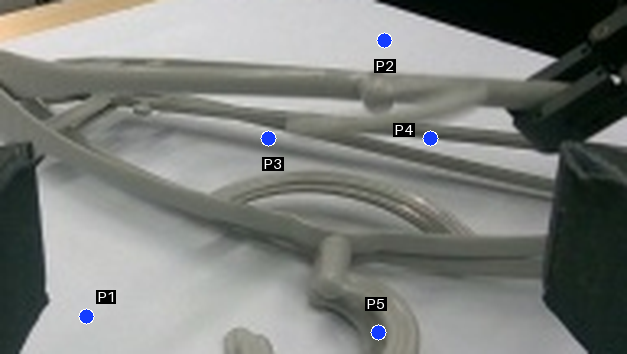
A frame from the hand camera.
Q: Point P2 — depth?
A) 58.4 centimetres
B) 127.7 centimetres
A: A
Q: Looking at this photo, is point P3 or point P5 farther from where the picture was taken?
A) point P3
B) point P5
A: A
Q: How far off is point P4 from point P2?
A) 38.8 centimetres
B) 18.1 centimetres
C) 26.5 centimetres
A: B
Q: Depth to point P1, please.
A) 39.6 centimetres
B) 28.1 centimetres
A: B
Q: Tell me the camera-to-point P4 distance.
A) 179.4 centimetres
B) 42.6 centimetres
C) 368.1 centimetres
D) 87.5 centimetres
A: B
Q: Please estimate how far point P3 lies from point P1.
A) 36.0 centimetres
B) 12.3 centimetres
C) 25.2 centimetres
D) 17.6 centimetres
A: D
